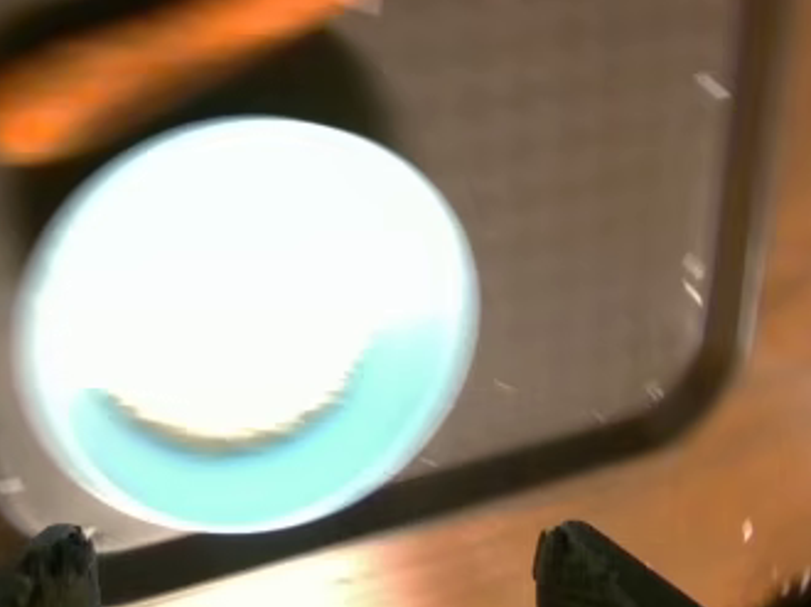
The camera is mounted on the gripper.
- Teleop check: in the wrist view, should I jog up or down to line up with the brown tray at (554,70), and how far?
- Target offset 19 mm up.
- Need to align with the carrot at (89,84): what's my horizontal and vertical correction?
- 54 mm left and 29 mm up in the gripper frame.
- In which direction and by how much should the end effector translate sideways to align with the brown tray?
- Around 81 mm right.
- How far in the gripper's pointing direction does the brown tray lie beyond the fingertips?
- 198 mm along the approach axis.
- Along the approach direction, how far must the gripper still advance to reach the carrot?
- About 129 mm along the axis.
